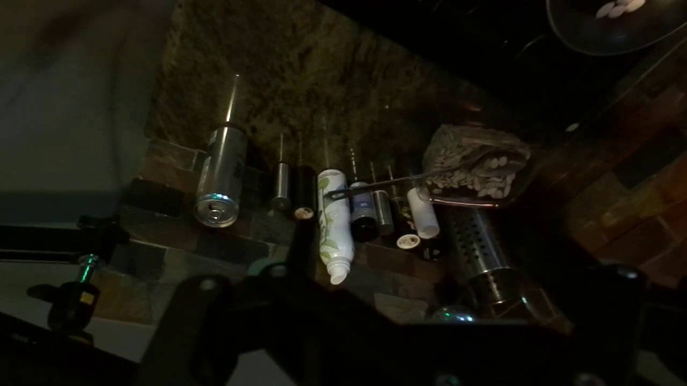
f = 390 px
Prompt: Tell me the distance between the surface at (31,261) and the seed tub at (472,165).
Response: Around 563mm

Prompt: Hey, which is nearer the camera, the surface at (32,253) or the surface at (340,280)?
Response: The surface at (32,253)

Prompt: Tell me how far into the scene the surface at (306,187) sits, measured from the camera.
Response: Around 647mm

Prompt: Does the seed tub at (472,165) or the surface at (31,261) sit farther from the camera?
Response: The seed tub at (472,165)

